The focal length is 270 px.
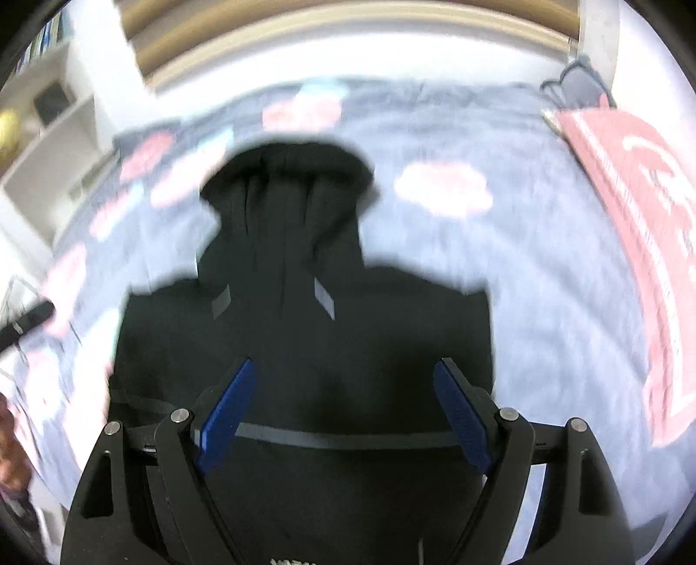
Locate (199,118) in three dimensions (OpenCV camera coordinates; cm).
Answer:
(-47.6, -55.8, 65.4)

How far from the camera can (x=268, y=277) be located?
301mm

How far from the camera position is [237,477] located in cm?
19.6

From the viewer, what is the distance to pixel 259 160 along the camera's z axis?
34.3cm

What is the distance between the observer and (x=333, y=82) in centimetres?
58.7

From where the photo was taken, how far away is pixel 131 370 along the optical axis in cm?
26.0

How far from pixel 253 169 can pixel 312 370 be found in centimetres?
29.8

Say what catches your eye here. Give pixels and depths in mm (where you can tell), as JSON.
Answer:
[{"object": "jacket", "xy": [304, 348], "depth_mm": 260}, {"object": "pillow", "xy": [644, 226]}]

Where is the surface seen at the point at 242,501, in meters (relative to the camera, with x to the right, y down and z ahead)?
(-0.098, 0.204, 0.181)

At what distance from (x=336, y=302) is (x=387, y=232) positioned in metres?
0.12

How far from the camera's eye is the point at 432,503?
0.540 ft

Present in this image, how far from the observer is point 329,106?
551 millimetres

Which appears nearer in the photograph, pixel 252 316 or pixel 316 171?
pixel 252 316

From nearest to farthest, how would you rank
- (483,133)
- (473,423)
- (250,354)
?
(473,423) < (250,354) < (483,133)

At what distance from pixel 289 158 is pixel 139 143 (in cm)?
85.3

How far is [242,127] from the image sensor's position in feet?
1.86

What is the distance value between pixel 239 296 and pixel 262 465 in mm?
189

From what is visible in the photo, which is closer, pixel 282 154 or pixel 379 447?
pixel 379 447
